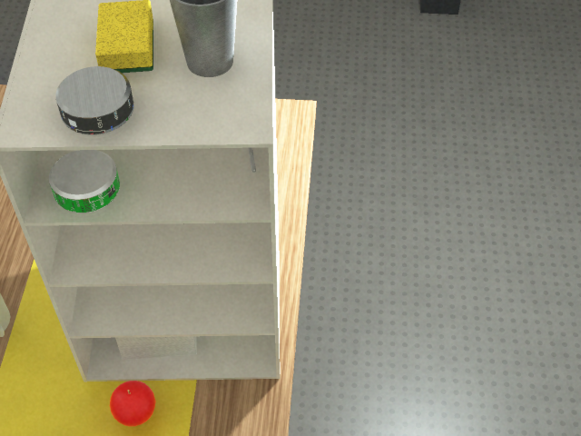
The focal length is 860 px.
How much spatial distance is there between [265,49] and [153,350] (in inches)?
22.56

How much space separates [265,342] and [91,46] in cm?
59.5

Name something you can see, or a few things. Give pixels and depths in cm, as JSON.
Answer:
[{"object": "can", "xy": [84, 181], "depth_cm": 107.0}]

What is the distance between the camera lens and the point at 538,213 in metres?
2.547

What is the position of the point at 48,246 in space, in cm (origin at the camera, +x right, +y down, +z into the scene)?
(-33.4, 4.0, 118.1)

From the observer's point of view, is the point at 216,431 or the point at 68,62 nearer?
the point at 68,62

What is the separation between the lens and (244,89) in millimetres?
1025

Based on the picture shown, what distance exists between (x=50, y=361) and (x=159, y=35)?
62.2cm

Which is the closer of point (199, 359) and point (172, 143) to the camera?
point (172, 143)

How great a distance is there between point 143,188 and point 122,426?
44.5 centimetres

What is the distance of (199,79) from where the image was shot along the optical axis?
103.6cm

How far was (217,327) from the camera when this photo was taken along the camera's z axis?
1296 mm

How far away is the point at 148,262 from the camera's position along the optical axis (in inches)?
47.35

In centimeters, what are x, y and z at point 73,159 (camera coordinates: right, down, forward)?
(-27.8, -7.5, 109.3)

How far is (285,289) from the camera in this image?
59.49 inches

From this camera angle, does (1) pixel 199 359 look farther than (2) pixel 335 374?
No

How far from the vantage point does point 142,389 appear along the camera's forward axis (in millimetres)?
1323

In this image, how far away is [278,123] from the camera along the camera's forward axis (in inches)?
69.67
